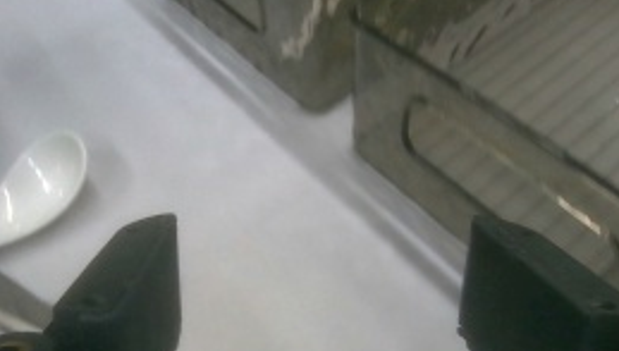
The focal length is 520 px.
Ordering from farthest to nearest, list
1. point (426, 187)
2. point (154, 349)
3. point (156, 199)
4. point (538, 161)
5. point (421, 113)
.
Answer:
point (156, 199), point (426, 187), point (421, 113), point (538, 161), point (154, 349)

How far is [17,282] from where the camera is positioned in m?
0.219

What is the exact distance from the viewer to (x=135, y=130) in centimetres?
26.7

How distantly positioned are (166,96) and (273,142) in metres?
0.069

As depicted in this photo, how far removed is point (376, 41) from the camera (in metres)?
0.184

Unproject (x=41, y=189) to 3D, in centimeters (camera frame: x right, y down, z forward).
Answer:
(-12.7, 0.7, 23.9)

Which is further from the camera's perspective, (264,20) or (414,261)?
(264,20)

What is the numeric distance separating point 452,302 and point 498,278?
0.405ft

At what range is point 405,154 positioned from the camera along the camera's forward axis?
0.704 ft

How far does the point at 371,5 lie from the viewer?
218 mm

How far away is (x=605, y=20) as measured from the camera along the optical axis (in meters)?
0.290

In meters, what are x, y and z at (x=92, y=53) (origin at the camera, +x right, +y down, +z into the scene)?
(-0.128, -0.072, 0.304)

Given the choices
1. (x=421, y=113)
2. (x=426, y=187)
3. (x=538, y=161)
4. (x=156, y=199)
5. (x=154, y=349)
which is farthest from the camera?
(x=156, y=199)

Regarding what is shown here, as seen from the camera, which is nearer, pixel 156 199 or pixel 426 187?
pixel 426 187

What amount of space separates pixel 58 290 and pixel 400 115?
16.1 centimetres

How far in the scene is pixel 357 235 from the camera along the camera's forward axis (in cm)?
22.6

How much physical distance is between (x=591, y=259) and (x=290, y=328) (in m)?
0.108

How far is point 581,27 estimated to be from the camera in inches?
11.35

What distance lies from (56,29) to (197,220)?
175mm

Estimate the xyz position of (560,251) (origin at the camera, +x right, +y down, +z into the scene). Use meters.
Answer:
(0.041, 0.013, 0.087)

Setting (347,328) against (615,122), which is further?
(615,122)

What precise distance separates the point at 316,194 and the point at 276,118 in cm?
5.1

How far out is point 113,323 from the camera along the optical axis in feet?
0.211
